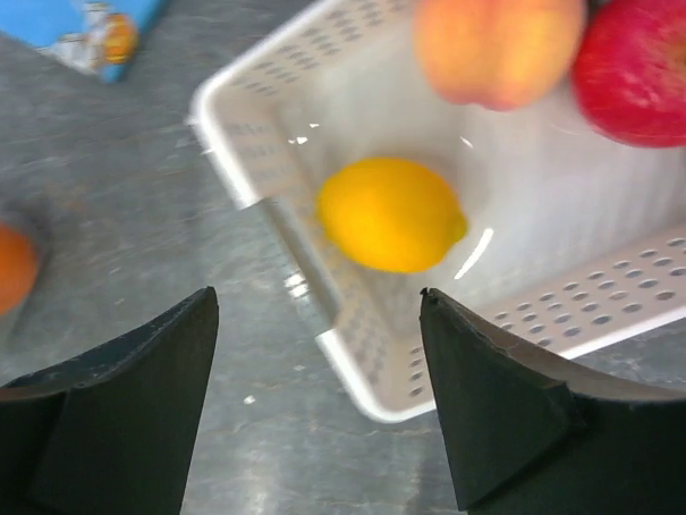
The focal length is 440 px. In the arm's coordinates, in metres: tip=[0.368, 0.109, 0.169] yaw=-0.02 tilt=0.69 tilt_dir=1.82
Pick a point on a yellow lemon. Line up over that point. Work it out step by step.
Yellow lemon: at (389, 211)
Where the gripper would land: (359, 233)
Gap right in the image ≈ 0.016 m
Gap up in the image ≈ 0.013 m
Image right, in the arm's axes = (cos(yaw), sin(yaw)) = (cos(-0.02), sin(-0.02)) = (1.000, -0.020)
Image up, in the arm's axes = (-sin(yaw), cos(yaw)) = (0.020, 1.000)
Move = gap right * image right + gap up * image up = 0.016 * (1.000, -0.020) + 0.013 * (0.020, 1.000) = (0.016, 0.013) m
Target = tip + move = (0.368, 0.109) + (0.016, 0.013) = (0.384, 0.122) m
Distance to move = sqrt(0.016^2 + 0.013^2) = 0.021 m
Already lined up (within 0.02 m)? 0.021 >= 0.02, so no
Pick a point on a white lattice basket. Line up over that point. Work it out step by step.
White lattice basket: at (570, 259)
Where the gripper would land: (359, 233)
Gap right in the image ≈ 0.128 m
Gap up in the image ≈ -0.023 m
Image right, in the arm's axes = (cos(yaw), sin(yaw)) = (cos(-0.02), sin(-0.02)) = (1.000, -0.020)
Image up, in the arm's axes = (-sin(yaw), cos(yaw)) = (0.020, 1.000)
Move = gap right * image right + gap up * image up = 0.128 * (1.000, -0.020) + (-0.023) * (0.020, 1.000) = (0.128, -0.026) m
Target = tip + move = (0.368, 0.109) + (0.128, -0.026) = (0.496, 0.083) m
Distance to move = sqrt(0.128^2 + (-0.026)^2) = 0.131 m
Already lined up (within 0.02 m)? 0.131 >= 0.02, so no
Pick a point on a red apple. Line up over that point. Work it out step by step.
Red apple: at (629, 69)
Where the gripper would land: (359, 233)
Gap right in the image ≈ 0.121 m
Gap up in the image ≈ 0.081 m
Image right, in the arm's axes = (cos(yaw), sin(yaw)) = (cos(-0.02), sin(-0.02)) = (1.000, -0.020)
Image up, in the arm's axes = (-sin(yaw), cos(yaw)) = (0.020, 1.000)
Move = gap right * image right + gap up * image up = 0.121 * (1.000, -0.020) + 0.081 * (0.020, 1.000) = (0.123, 0.079) m
Target = tip + move = (0.368, 0.109) + (0.123, 0.079) = (0.491, 0.188) m
Distance to move = sqrt(0.123^2 + 0.079^2) = 0.146 m
Already lined up (within 0.02 m)? 0.146 >= 0.02, so no
